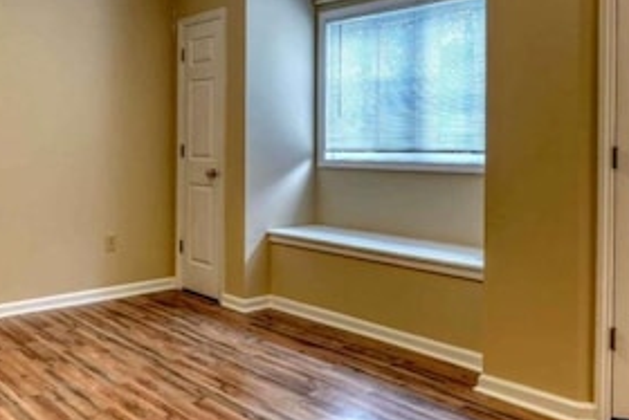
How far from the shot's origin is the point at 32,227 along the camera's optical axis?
13.0 ft

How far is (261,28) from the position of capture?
166 inches

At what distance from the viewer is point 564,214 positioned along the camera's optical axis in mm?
2854

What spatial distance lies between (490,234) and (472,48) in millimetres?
1372

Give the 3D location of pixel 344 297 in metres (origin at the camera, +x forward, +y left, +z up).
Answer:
(4.01, -0.15, -0.51)

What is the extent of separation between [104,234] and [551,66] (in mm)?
3026

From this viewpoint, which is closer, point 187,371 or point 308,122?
point 187,371

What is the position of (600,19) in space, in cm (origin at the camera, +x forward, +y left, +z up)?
(272, -112, 78)

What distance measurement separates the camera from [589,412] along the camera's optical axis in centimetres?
290

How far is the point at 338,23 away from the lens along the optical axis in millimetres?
4521

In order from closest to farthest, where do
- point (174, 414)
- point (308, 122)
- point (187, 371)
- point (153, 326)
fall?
point (174, 414) < point (187, 371) < point (153, 326) < point (308, 122)

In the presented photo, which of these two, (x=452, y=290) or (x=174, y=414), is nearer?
(x=174, y=414)

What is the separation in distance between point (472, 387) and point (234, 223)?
184 centimetres

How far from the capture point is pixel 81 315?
4.00 meters

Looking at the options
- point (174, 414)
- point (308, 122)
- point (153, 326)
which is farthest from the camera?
point (308, 122)

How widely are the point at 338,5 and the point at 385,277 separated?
1961 millimetres

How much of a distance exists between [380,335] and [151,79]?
241cm

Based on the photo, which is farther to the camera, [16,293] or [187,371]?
[16,293]

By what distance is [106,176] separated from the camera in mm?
4344

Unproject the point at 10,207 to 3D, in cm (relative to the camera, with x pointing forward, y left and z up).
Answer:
(383, 197, 1)

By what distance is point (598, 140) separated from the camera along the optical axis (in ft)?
9.14

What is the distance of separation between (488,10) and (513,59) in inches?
10.5

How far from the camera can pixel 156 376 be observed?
3077 millimetres
